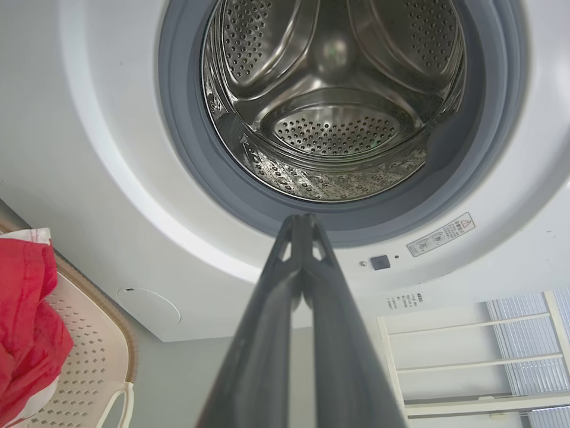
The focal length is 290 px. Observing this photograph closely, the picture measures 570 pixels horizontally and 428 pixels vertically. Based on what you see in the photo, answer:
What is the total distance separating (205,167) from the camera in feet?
1.153

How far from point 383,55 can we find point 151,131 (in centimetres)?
47.3

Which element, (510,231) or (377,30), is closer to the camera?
(510,231)

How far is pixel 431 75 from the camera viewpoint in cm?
56.7

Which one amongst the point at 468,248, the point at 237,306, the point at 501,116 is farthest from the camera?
the point at 237,306

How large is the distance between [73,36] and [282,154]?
0.497 meters

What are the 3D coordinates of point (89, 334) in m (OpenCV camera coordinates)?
(-0.264, 0.163, 0.414)

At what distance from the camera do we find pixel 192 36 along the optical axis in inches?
10.57

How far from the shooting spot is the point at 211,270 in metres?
0.427

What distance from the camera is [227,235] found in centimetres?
41.1

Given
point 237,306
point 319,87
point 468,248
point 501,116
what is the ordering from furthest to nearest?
point 319,87
point 237,306
point 468,248
point 501,116

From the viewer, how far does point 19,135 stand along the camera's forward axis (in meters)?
0.345

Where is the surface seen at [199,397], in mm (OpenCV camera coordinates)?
(-188, 404, 664)

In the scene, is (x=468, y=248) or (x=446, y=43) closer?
(x=468, y=248)

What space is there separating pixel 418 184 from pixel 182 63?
11.44 inches

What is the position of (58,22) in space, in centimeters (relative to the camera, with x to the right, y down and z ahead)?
(-20.1, -17.0, 26.0)

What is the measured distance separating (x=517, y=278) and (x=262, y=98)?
1.942ft

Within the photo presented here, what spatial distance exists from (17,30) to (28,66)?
33 millimetres

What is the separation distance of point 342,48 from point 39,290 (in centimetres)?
61.7

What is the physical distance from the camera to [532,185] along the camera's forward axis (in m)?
0.285

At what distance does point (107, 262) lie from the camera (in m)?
0.460

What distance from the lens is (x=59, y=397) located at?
0.408 m
